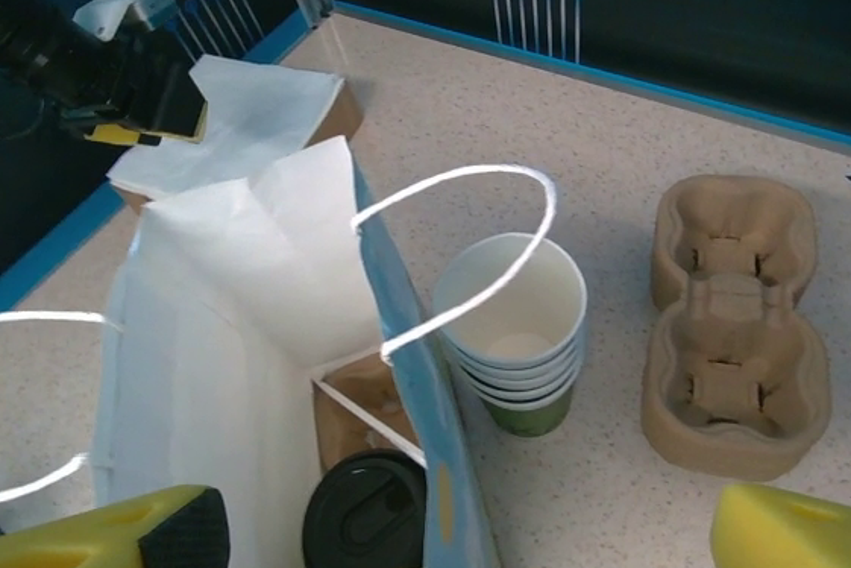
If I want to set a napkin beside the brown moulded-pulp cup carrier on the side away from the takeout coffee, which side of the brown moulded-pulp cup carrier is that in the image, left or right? Right.
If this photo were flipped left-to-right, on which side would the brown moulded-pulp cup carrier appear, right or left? Left.
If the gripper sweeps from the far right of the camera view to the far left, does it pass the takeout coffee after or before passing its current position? After.
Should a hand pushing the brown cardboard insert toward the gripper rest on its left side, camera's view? Yes.
